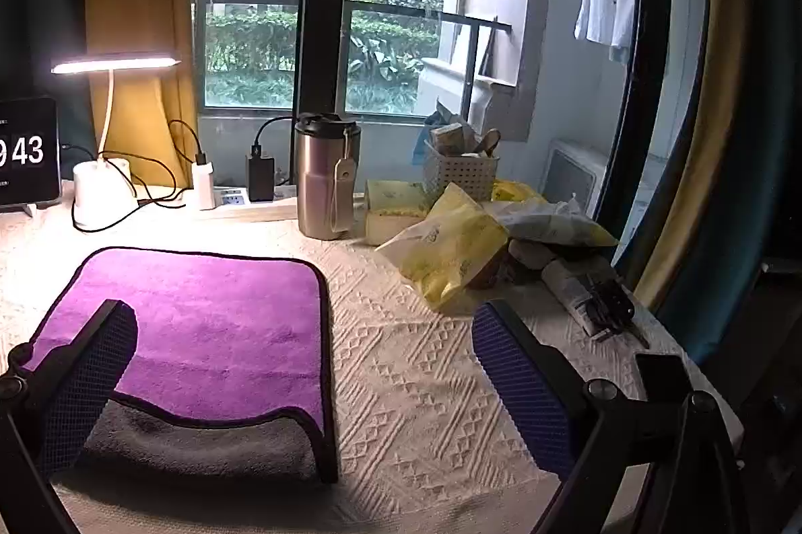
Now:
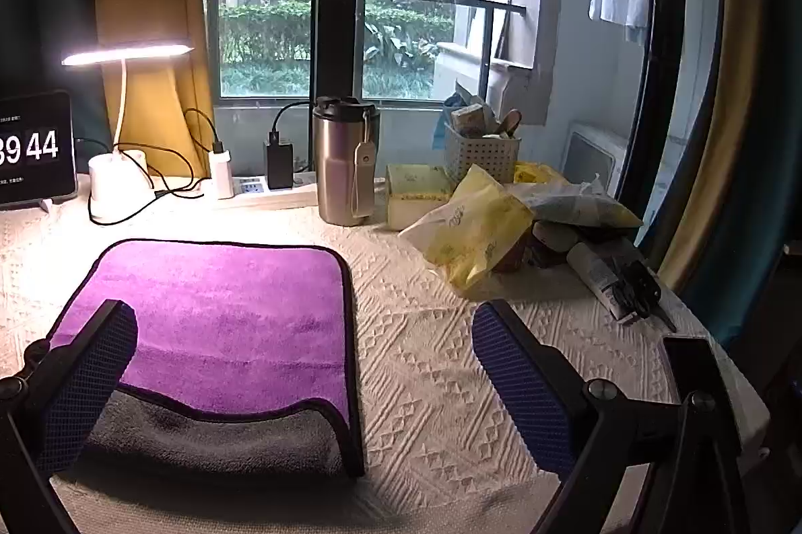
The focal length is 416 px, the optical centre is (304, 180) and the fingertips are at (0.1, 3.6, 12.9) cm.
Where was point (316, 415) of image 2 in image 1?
[291, 423]
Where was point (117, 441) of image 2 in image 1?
[99, 444]
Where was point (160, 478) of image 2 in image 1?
[138, 481]
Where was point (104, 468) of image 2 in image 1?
[84, 470]
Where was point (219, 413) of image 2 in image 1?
[198, 419]
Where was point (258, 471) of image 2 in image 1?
[234, 476]
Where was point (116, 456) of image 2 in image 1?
[97, 459]
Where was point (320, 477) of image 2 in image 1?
[294, 482]
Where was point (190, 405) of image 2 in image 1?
[169, 410]
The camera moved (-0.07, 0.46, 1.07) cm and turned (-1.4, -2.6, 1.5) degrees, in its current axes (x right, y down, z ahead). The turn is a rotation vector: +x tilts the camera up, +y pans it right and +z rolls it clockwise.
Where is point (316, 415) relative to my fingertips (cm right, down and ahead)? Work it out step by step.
Match in image 1: (291, 423)
Lens distortion: too large to triangulate
Depth by eye ≈ 26.2 cm
Right of the camera ≈ 0.9 cm
Down from the camera ≈ 16.8 cm
From the fingertips = (right, down, depth) - fingertips = (0.9, 16.8, 26.2) - (0.1, 3.6, 12.9) = (0.8, 13.2, 13.3) cm
Between the fingers? no
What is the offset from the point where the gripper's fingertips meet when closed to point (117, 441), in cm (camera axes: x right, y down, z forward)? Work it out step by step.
Match in image 1: (99, 444)
Lens distortion: too large to triangulate
Depth by eye ≈ 22.8 cm
Right of the camera ≈ -13.1 cm
Down from the camera ≈ 18.4 cm
From the fingertips = (right, down, depth) - fingertips = (-13.1, 18.4, 22.8) - (0.1, 3.6, 12.9) = (-13.2, 14.8, 9.9) cm
Between the fingers? no
